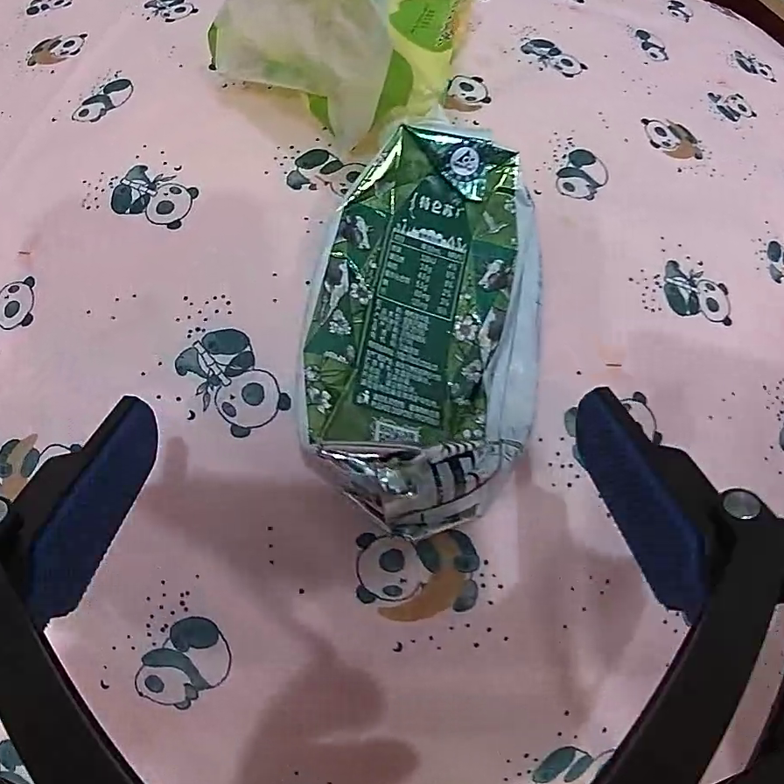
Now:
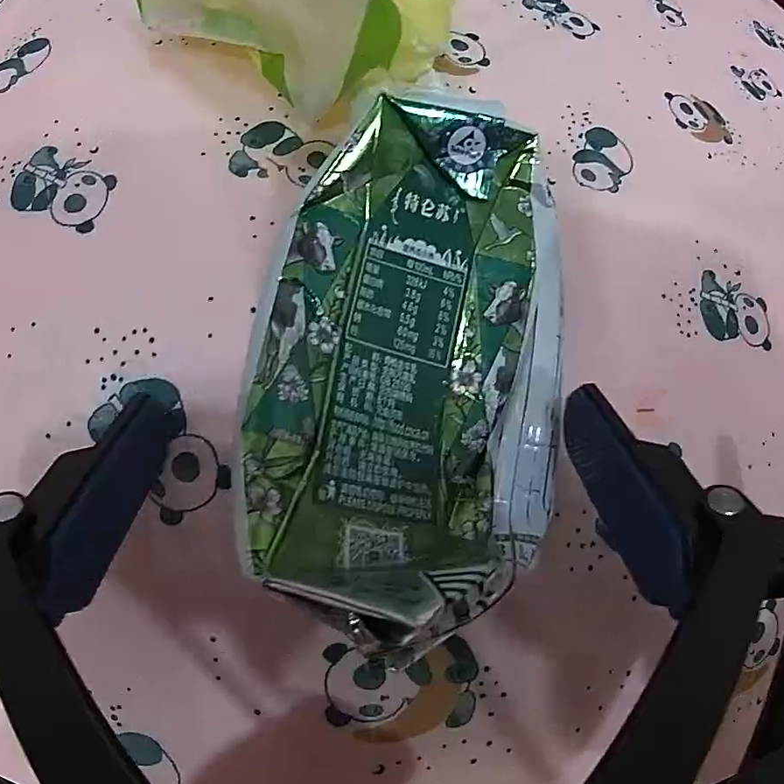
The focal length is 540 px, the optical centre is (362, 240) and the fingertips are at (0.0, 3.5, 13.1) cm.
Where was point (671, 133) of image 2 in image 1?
[645, 152]
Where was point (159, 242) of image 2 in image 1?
[234, 236]
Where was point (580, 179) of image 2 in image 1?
[562, 190]
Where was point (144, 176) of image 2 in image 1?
[220, 188]
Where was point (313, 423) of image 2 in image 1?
[354, 350]
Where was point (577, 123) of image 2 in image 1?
[562, 146]
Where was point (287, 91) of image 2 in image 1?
[330, 125]
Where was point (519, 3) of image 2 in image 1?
[518, 49]
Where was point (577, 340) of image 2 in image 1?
[555, 310]
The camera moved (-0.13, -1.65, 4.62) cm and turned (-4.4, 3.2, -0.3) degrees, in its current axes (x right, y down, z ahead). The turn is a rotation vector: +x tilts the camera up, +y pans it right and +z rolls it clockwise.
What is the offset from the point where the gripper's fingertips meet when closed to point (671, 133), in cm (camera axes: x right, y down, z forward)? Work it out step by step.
Match in image 1: (645, 152)
Lens distortion: too large to triangulate
Depth by eye ≈ 18.7 cm
Right of the camera ≈ 12.3 cm
Down from the camera ≈ -4.3 cm
Offset = (right, down, depth) − fingertips = (12.3, -4.3, 18.7) − (0.0, 3.5, 13.1) = (12.3, -7.8, 5.6) cm
If I closed now, would that point be between the fingertips? no
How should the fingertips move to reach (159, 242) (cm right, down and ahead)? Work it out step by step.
Match in image 1: (234, 236)
Lens distortion: small
Without the rotation = (234, 236) rotated by (4.4, -3.2, 0.3) degrees = (201, 193)
Shift in y = 193 − 242 = -49 px
Pixels from centre = 193 − 240 = -47 px
Depth = (focal length × move down − pixels from centre × move ahead) ÷ shift = (540 × (-1.65) − (-47) × 4.62) ÷ (-49) = (-891 − (-217.14)) ÷ (-49) = -673.86 ÷ (-49) = 13.8 cm
Right of the camera ≈ -5.5 cm
Down from the camera ≈ 0.1 cm
Offset = (right, down, depth) − fingertips = (-5.5, 0.1, 13.8) − (0.0, 3.5, 13.1) = (-5.5, -3.4, 0.7) cm
If I closed now, would that point be between the fingertips? no
